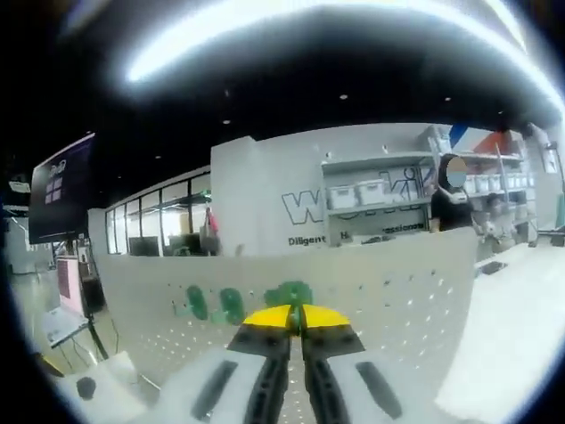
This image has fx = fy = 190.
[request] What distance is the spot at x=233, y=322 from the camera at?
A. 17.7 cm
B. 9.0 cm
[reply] A
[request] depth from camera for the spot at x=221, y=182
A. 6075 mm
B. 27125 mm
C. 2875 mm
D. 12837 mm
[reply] C
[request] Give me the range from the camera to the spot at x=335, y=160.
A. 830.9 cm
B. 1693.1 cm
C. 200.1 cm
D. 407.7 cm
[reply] C
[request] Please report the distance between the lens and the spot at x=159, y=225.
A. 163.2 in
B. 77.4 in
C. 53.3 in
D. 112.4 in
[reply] A
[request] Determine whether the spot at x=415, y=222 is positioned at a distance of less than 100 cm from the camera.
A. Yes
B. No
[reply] B
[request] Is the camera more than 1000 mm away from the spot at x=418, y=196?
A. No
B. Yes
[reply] B
